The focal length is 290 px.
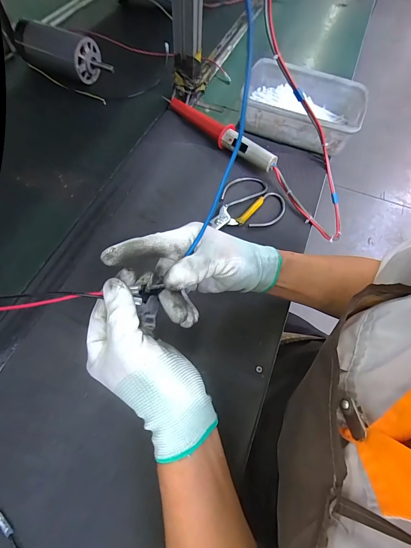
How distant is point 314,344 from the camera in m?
0.459

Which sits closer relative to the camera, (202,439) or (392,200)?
(202,439)

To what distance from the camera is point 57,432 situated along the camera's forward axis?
1.049ft

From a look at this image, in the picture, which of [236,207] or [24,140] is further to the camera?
[24,140]

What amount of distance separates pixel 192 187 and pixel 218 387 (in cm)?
32.3

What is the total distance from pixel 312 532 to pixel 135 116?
666 millimetres

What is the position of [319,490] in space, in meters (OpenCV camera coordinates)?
(0.072, 0.138, 0.185)

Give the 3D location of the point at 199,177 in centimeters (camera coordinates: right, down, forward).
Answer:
(-1.0, -16.9, 50.6)

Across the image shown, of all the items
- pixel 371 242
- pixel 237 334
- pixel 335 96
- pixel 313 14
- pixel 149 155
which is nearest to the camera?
pixel 237 334

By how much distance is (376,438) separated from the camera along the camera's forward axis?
17.4cm

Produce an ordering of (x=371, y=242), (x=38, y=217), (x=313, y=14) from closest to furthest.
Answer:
(x=38, y=217), (x=313, y=14), (x=371, y=242)

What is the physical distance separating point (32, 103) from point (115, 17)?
1.882 feet

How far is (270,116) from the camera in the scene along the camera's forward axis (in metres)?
0.527

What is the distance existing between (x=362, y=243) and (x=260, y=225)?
1157 mm

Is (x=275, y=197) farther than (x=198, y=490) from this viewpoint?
Yes

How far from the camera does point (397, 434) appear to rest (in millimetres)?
173

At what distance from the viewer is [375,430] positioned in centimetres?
18.1

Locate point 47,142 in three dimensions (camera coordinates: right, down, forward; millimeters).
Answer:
(-292, -243, 539)

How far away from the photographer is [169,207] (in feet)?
1.570

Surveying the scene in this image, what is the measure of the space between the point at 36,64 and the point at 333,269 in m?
0.743

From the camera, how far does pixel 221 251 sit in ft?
0.925

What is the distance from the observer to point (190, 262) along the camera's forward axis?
0.278 meters

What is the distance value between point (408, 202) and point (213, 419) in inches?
70.08
